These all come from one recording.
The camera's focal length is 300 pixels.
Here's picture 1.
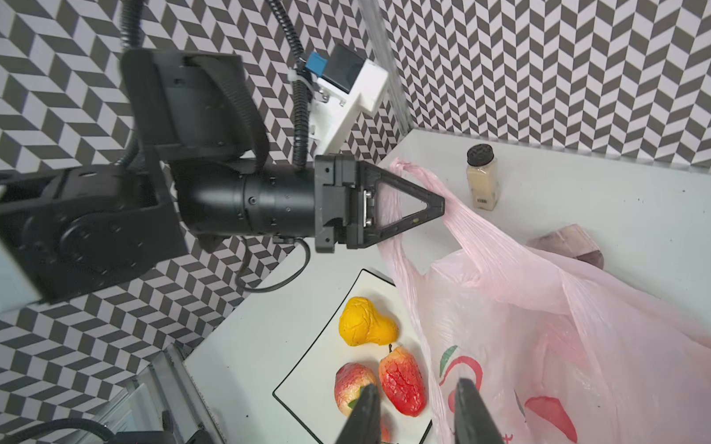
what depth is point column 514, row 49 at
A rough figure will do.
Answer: 489mm.
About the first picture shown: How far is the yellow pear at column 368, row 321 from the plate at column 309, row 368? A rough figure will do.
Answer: 128mm.
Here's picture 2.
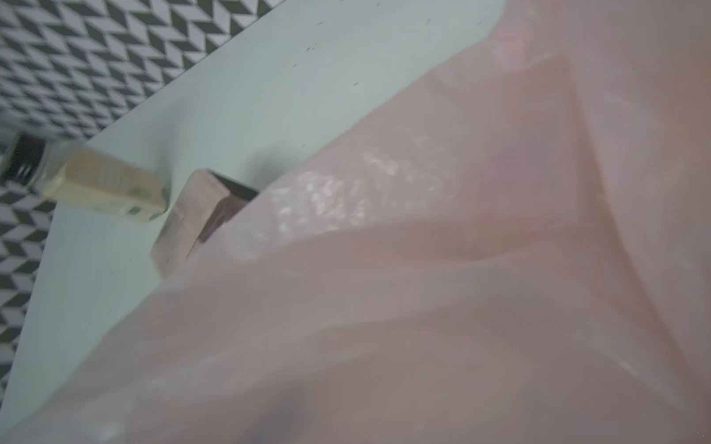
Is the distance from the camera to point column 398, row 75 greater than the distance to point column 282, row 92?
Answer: No.
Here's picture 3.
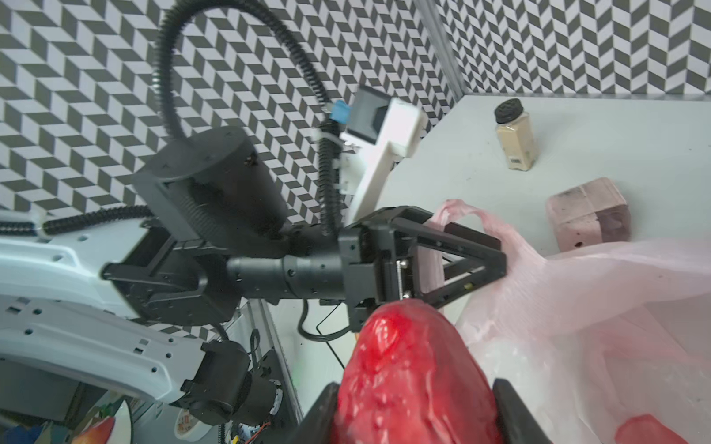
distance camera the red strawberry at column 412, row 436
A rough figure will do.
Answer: 63mm.
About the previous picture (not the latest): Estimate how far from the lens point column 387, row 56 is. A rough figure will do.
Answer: 231mm.
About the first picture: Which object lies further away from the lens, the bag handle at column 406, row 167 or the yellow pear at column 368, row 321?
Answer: The yellow pear.
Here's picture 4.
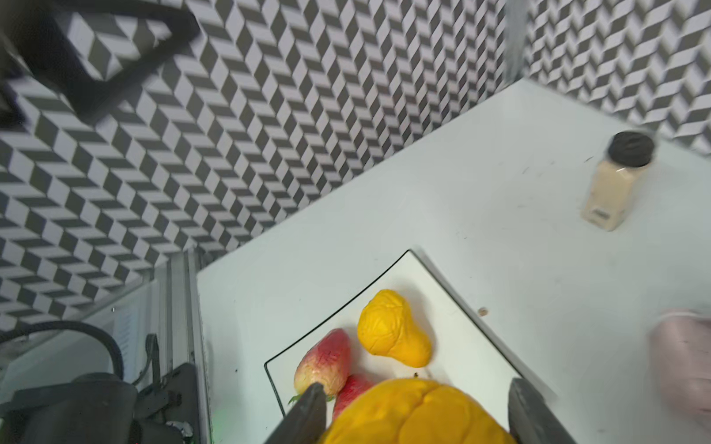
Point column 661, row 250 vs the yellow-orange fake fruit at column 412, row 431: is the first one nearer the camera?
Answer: No.
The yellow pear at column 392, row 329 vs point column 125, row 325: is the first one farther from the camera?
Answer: No.
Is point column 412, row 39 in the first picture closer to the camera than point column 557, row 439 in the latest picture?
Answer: No.
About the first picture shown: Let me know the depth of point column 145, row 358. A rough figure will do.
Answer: 600mm.
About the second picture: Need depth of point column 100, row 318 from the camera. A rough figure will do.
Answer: 405mm.
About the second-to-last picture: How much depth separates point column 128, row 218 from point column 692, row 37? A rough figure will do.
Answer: 43mm.
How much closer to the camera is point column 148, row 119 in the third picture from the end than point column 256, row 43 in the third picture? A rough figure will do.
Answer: 143mm.
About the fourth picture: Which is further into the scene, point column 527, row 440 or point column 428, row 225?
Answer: Point column 428, row 225.
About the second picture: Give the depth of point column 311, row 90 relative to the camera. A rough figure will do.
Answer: 276mm.
